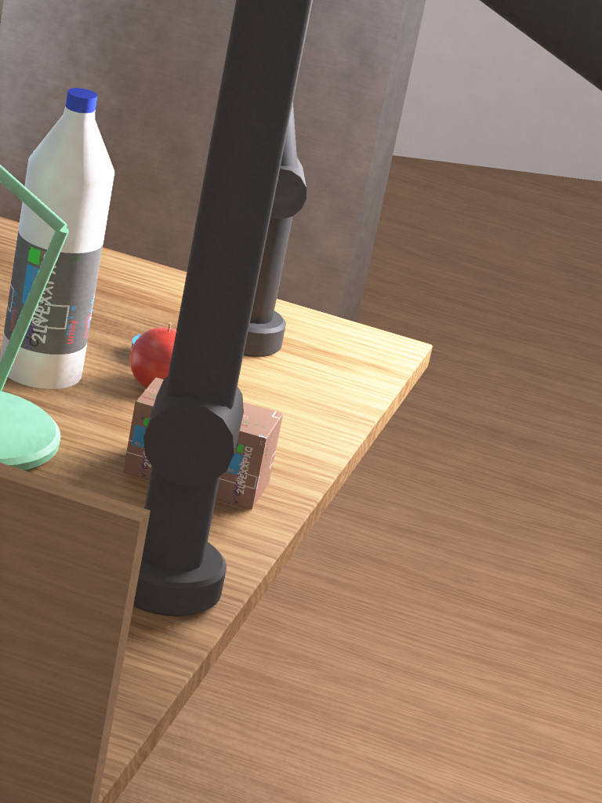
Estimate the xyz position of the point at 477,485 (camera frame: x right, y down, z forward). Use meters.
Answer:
(0.286, 0.135, 3.821)

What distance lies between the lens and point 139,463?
2.317 m

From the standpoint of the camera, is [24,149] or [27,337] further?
[24,149]

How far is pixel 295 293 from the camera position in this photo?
4.123 m

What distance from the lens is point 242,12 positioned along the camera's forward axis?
189.2cm

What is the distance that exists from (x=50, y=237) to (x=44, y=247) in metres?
0.014

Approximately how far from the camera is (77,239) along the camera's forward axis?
239.4cm

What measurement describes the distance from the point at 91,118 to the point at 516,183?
291.4cm

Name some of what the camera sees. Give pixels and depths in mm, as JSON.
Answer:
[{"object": "bottle", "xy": [68, 294], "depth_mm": 2420}]

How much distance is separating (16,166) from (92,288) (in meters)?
1.801

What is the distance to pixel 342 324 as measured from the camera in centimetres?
276.1

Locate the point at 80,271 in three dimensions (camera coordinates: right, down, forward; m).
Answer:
(-0.226, -0.133, 2.415)

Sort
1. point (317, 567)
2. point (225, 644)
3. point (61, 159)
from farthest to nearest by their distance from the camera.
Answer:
point (317, 567)
point (61, 159)
point (225, 644)

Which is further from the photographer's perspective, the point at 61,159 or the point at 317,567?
the point at 317,567

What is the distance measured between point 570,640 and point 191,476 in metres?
1.489

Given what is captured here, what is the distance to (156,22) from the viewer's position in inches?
158.16

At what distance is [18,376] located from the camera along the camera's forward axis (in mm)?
2461

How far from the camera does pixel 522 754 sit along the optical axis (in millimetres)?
3124
